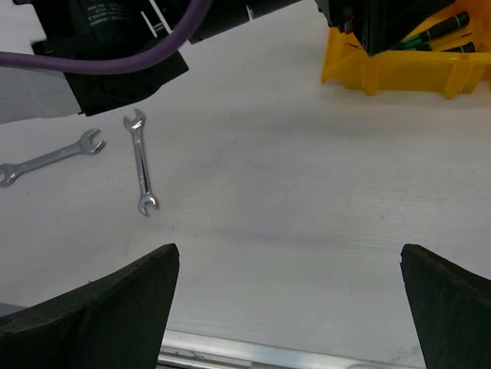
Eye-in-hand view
<question>If the robot shifts sideways to the camera's right, does it go toward or away from the tray @ (402, 65)?
1. away from
2. toward</question>
<answer>2</answer>
<question>Scanning sideways across the image, starting from which edge, left or right, would the tray @ (402, 65) turn up sooner?
1. left
2. right</question>
<answer>2</answer>
